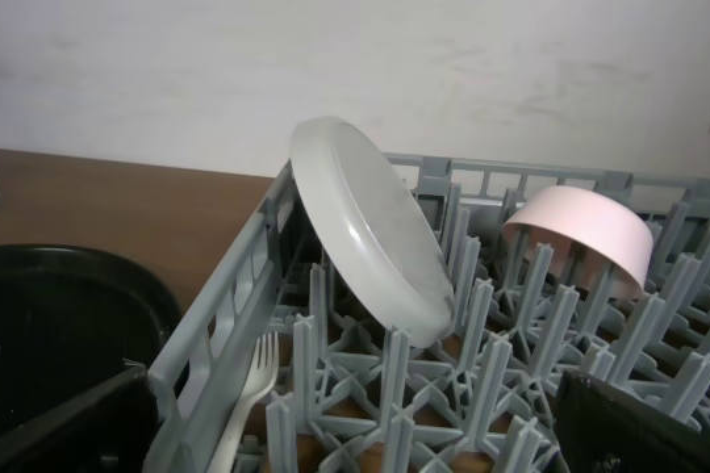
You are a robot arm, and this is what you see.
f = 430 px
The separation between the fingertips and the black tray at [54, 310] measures 37 centimetres.
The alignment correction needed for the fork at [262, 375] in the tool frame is 6 centimetres left and 13 centimetres down.
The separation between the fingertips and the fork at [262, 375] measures 21 centimetres.
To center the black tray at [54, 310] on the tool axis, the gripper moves 26 centimetres left and 14 centimetres down.
